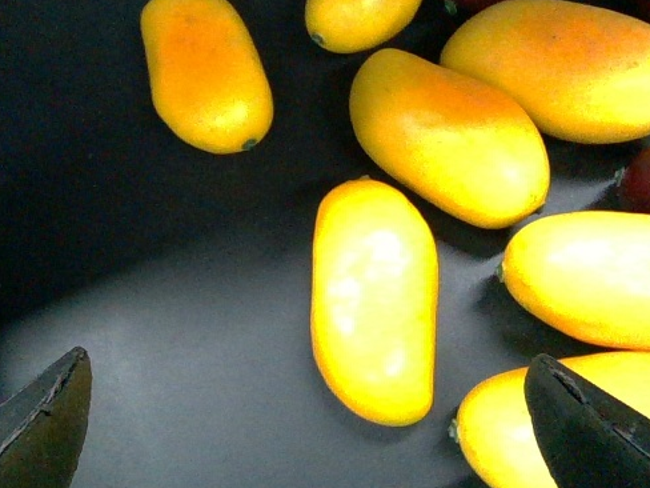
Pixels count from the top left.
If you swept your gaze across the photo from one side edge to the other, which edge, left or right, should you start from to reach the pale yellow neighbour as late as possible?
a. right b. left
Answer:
b
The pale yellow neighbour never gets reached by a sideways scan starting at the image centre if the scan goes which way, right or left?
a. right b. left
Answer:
b
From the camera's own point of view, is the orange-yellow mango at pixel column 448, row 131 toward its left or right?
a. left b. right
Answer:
b
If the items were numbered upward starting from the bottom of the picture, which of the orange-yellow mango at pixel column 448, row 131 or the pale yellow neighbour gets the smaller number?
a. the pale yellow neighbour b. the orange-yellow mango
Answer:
a
